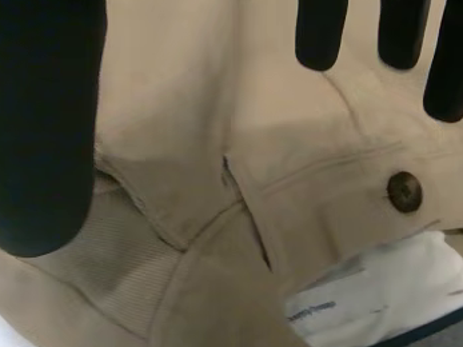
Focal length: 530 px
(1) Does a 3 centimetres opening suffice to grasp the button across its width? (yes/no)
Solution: Yes.
